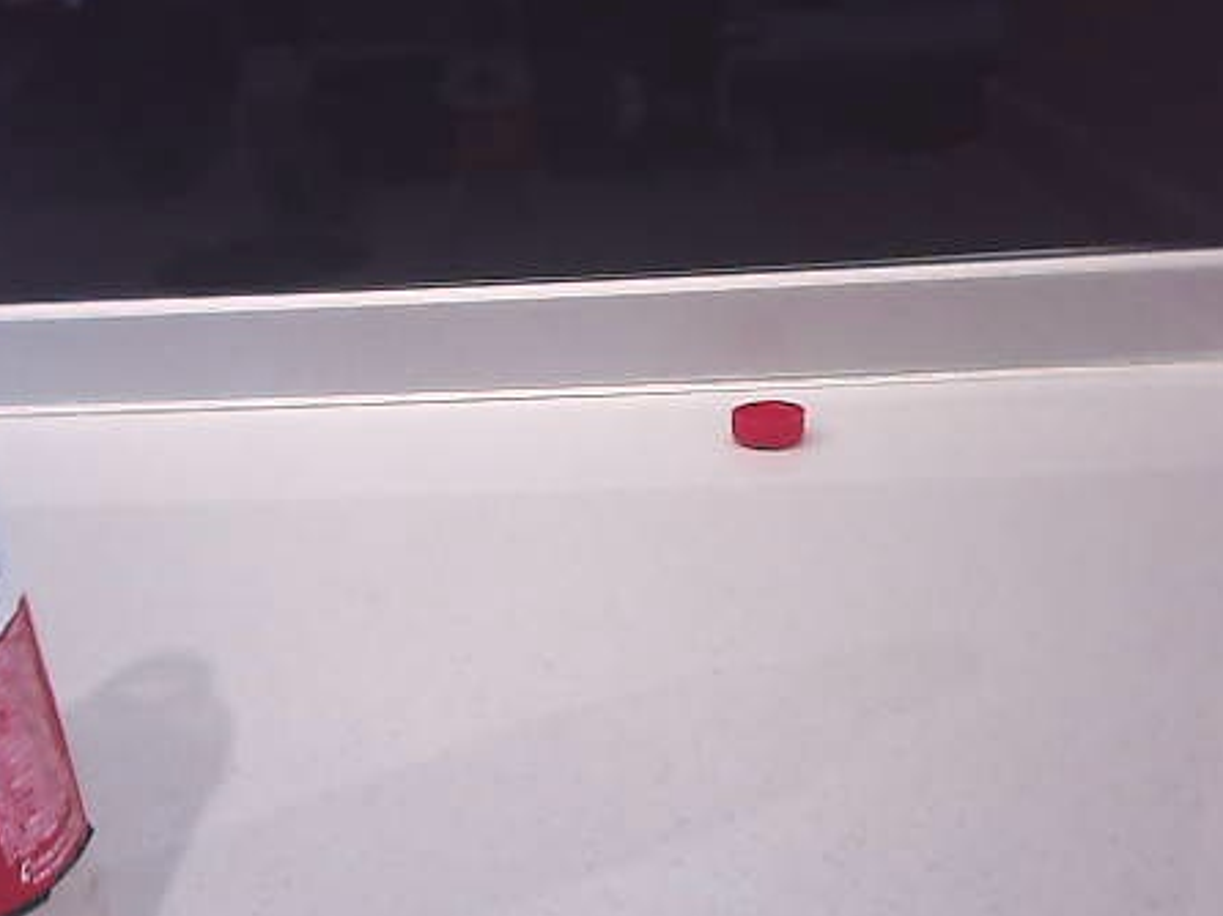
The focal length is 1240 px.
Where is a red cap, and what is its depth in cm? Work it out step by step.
Position in the image: (771, 426)
Edges: (733, 425), (804, 425)
Size in pixels = 804 - 733 = 71 px
True size ≈ 3.2 cm
Depth = focal length * true size / size in pixels = 1240 * 3.2 / 71 = 55.9 cm
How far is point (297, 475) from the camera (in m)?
0.559
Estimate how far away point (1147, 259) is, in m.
0.617
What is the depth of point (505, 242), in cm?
64.1
